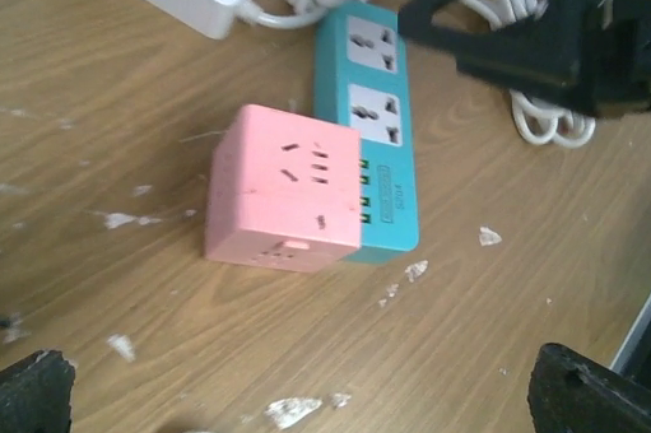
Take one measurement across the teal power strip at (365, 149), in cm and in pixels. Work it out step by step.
Actual size ≈ 16.0 cm
Opposite edges: (354, 1), (374, 263)
Size in pixels = √((374 − 354)² + (263 − 1)²) = 263 px
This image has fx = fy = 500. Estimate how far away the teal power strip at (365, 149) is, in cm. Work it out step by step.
Distance = focal length × actual size / size in pixels = 500 × 16.0 / 263 = 30.4 cm
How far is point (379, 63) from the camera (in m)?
0.30
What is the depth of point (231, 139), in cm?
23.0
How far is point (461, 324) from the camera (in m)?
0.30
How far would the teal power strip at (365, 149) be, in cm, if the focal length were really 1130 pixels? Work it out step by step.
Distance = focal length × actual size / size in pixels = 1130 × 16.0 / 263 = 68.7 cm
